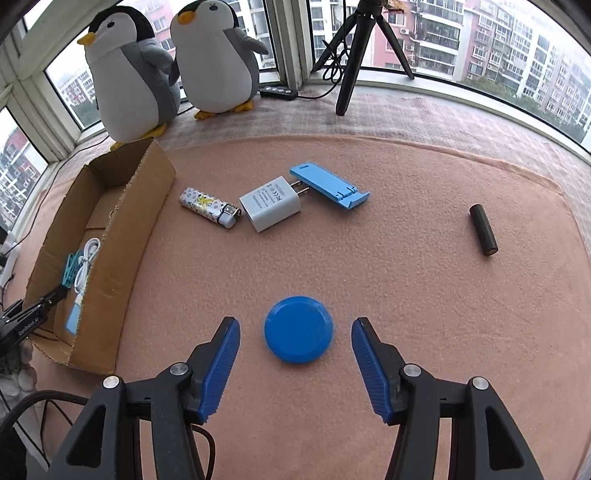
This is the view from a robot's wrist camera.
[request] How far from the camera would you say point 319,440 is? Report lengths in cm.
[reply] 13.1 centimeters
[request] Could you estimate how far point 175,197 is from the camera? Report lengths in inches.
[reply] 10.5 inches
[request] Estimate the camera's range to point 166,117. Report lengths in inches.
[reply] 14.0 inches
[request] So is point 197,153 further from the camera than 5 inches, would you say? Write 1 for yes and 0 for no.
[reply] 1
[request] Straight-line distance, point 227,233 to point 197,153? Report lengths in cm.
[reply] 15.6 centimeters
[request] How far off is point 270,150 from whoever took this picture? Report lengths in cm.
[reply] 28.5 centimeters
